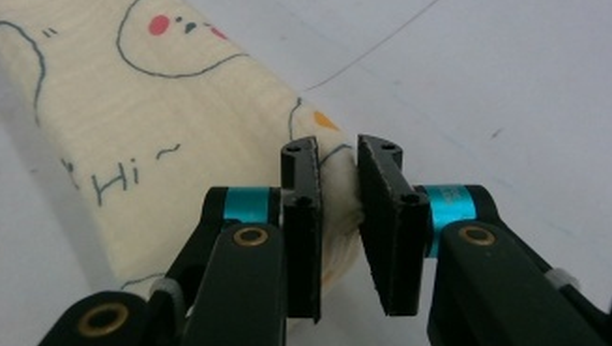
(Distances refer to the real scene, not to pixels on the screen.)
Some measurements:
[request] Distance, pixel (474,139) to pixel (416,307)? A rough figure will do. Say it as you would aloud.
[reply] seven centimetres
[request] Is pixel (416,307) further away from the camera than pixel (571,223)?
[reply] nope
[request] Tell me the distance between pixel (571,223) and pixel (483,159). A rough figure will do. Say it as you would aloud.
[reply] three centimetres
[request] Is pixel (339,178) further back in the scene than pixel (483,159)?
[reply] nope
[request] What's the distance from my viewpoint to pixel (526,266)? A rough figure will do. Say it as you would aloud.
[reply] six centimetres
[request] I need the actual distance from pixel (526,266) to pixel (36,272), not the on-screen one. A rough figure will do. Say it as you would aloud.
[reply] fourteen centimetres
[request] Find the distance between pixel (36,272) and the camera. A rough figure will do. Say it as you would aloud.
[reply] thirteen centimetres
